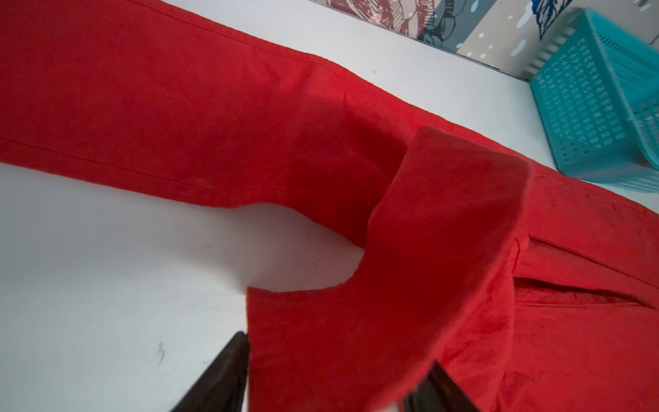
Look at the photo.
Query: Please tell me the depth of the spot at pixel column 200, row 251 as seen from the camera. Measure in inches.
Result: 7.5 inches
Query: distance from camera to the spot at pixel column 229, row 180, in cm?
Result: 21.3 centimetres
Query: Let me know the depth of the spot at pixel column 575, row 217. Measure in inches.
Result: 15.1 inches
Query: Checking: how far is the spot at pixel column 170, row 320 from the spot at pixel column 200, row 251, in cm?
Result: 4.8 centimetres
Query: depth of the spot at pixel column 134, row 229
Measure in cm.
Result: 17.8 centimetres
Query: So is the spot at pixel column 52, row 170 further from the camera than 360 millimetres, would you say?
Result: no
